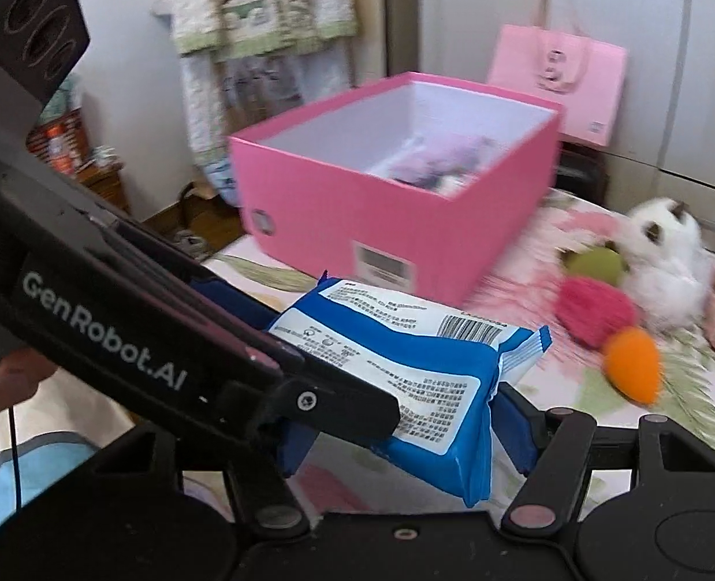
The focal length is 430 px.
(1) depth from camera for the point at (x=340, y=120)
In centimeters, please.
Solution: 42.9 centimeters
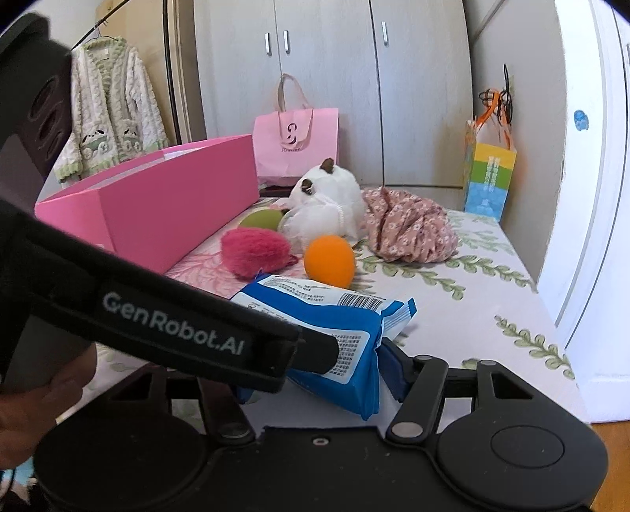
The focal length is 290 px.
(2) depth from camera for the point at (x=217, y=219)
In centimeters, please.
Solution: 35.8 centimeters
